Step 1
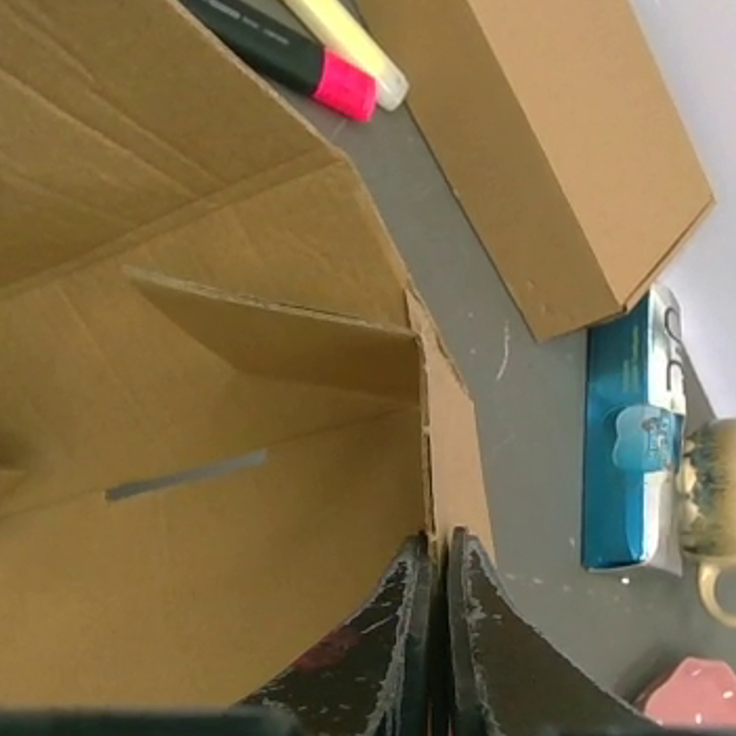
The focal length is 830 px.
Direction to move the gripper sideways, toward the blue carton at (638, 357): right.
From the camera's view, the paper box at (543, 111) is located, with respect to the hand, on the right.
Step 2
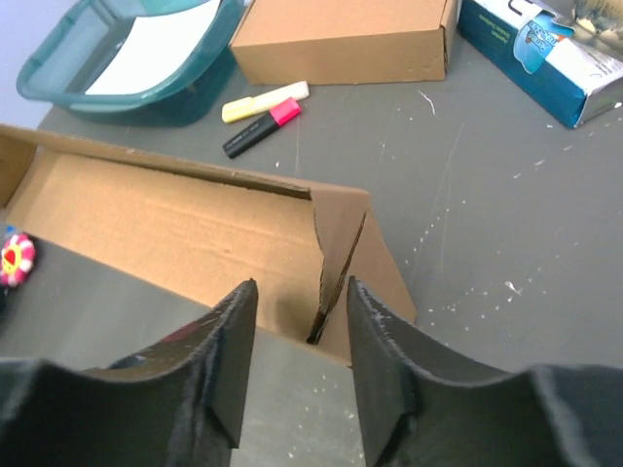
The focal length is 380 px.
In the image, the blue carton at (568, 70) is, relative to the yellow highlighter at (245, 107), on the right.
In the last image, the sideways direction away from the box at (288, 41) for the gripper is right.
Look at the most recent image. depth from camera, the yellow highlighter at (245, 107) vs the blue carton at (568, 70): farther
